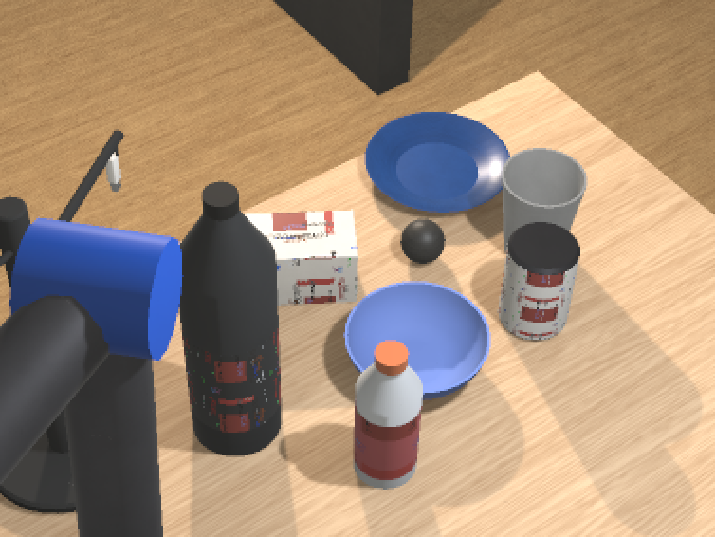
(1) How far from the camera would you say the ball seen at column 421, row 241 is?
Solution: The depth is 1.51 metres.
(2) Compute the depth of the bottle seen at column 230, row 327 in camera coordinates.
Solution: About 1.22 metres.
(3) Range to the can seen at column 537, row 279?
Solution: I'd say 1.40 metres.
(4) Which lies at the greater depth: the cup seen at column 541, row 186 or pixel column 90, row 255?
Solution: The cup seen at column 541, row 186 is more distant.
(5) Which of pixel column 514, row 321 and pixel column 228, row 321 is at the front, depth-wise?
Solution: Pixel column 228, row 321 is the nearer one.
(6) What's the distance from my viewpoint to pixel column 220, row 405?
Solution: Close to 1.31 metres.
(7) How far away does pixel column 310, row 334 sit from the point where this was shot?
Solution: About 1.47 metres.
